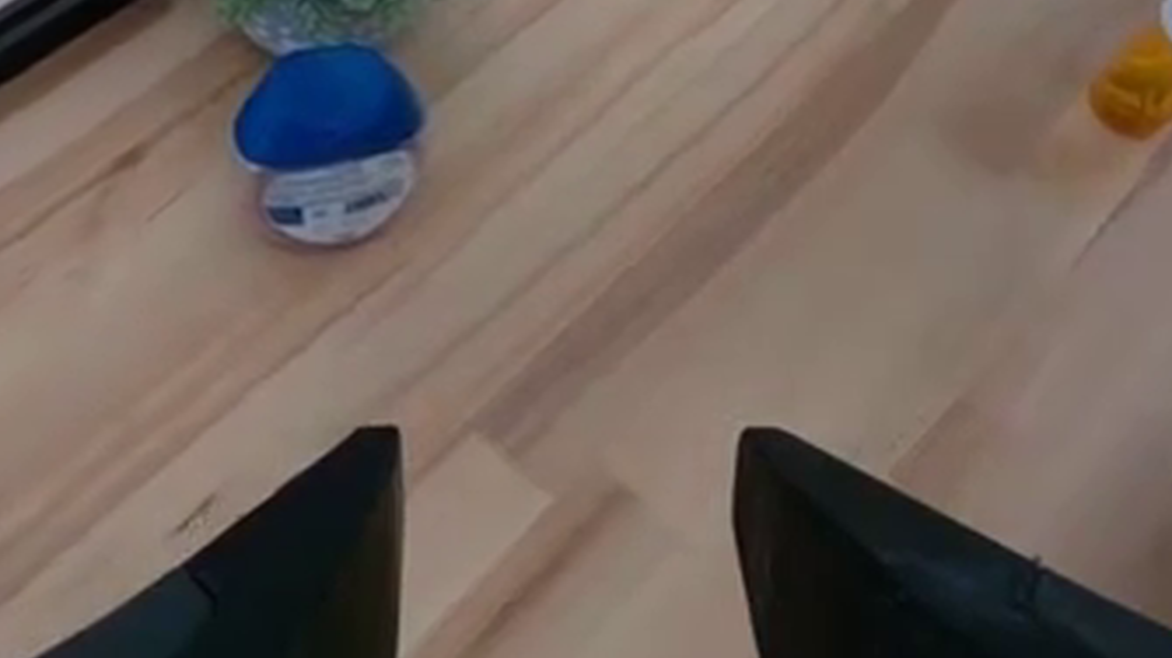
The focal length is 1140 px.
the blue-capped bottle at <334, 110>, width
Roughly is fine.

68 mm.

